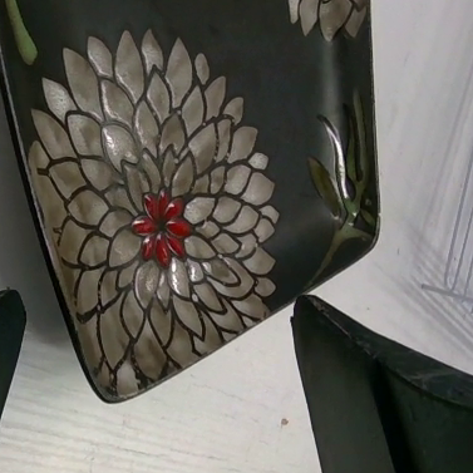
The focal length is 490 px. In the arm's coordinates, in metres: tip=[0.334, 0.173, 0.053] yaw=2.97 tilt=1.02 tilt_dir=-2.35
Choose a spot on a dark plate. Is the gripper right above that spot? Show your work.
Dark plate: pixel (191, 118)
Spot straight below the gripper: (107, 291)
Gap right in the picture ≈ 0.044 m
Gap up in the picture ≈ 0.062 m
Picture right, in the arm's axes = (cos(yaw), sin(yaw)) = (cos(2.97), sin(2.97)) = (-0.985, 0.171)
Picture up, in the arm's axes = (-sin(yaw), cos(yaw)) = (-0.171, -0.985)
Move = gap right * picture right + gap up * picture up = 0.044 * (-0.985, 0.171) + 0.062 * (-0.171, -0.985) = (-0.054, -0.054) m
Target = tip + move = (0.334, 0.173) + (-0.054, -0.054) = (0.280, 0.119) m
Length of the move = sqrt((-0.054)^2 + (-0.054)^2) = 0.076 m
Lined up (within 0.02 m)? 0.076 >= 0.02, so no
